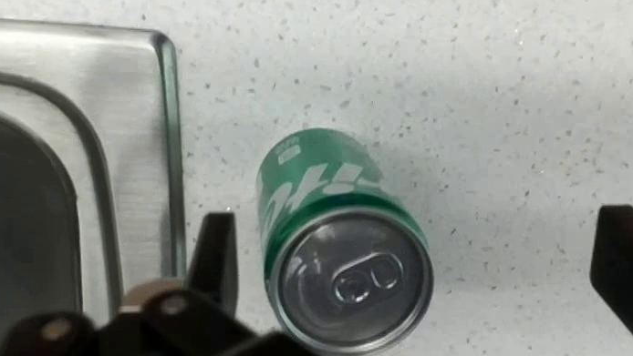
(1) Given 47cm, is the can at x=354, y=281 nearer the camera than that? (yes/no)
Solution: Yes
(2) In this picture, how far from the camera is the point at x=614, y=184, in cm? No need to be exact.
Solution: Around 34cm.
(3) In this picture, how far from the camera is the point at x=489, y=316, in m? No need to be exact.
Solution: Around 0.35m.
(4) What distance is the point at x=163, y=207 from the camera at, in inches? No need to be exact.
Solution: The depth is 12in.
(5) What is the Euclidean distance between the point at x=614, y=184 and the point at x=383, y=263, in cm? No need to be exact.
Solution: Around 17cm.
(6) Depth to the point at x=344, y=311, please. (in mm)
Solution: The camera is 225mm from the point at x=344, y=311.
